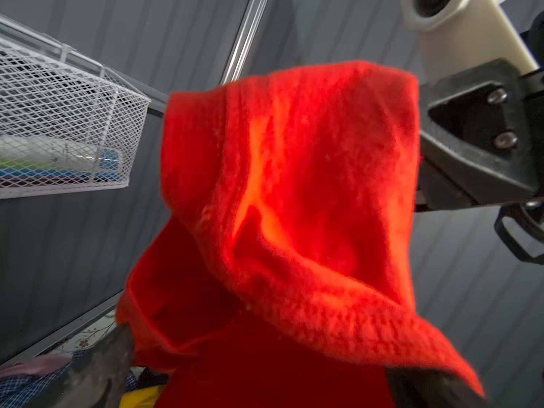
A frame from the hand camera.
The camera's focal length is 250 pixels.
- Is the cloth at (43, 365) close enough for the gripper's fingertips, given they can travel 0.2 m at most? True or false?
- False.
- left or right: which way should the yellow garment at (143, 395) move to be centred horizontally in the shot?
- Right.
